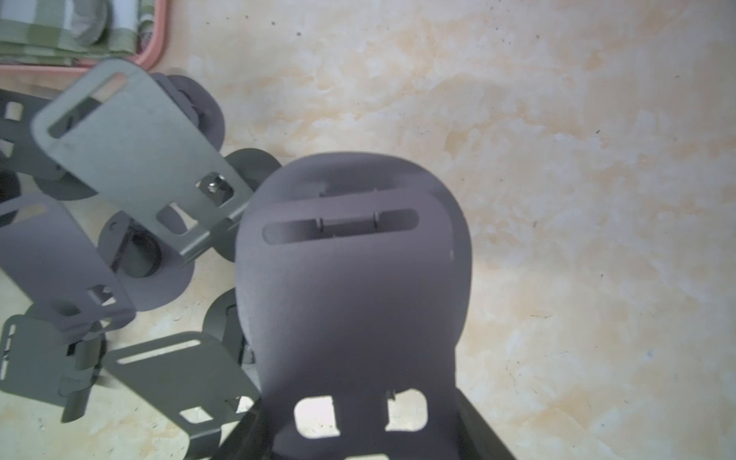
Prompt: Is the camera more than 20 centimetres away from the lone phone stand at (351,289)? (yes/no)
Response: no

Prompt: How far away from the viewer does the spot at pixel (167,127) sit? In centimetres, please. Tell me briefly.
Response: About 12.1 centimetres.

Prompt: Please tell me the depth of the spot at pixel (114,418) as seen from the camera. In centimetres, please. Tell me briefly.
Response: 20.5 centimetres, roughly.

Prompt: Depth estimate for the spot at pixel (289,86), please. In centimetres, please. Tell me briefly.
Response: About 21.4 centimetres from the camera.

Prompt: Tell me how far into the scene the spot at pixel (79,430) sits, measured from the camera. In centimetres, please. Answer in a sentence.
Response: It's 20.6 centimetres away.

